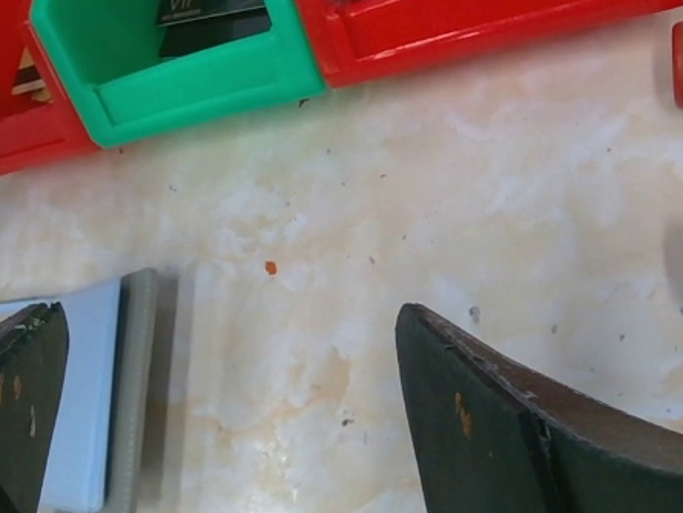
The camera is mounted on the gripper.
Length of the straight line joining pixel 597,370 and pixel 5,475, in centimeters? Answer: 17.6
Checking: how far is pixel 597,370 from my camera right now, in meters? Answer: 0.219
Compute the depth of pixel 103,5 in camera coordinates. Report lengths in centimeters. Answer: 30.1
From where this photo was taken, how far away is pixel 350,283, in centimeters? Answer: 26.3
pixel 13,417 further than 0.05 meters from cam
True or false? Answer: true
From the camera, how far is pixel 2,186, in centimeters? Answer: 38.0
